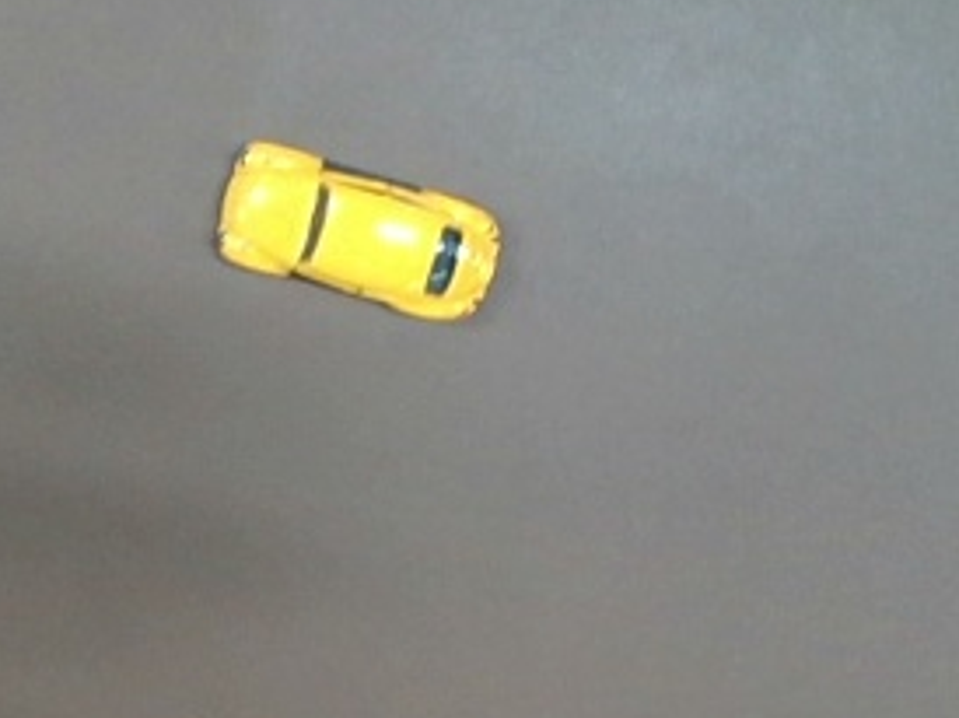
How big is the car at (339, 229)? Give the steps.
True span ≈ 10.5 cm
Endpoints: (226, 196), (495, 274)
Span in the image = √((495 − 226)² + (274 − 196)²) = 280 px
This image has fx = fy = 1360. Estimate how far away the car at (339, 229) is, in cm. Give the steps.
Distance = focal length × true span ÷ span in the image = 1360 × 10.5 ÷ 280 = 51.0 cm
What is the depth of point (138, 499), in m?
0.561
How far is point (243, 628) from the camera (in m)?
0.571
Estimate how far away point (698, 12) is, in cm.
50.5
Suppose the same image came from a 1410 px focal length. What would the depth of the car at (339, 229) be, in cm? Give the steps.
Distance = focal length × true span ÷ span in the image = 1410 × 10.5 ÷ 280 = 52.9 cm
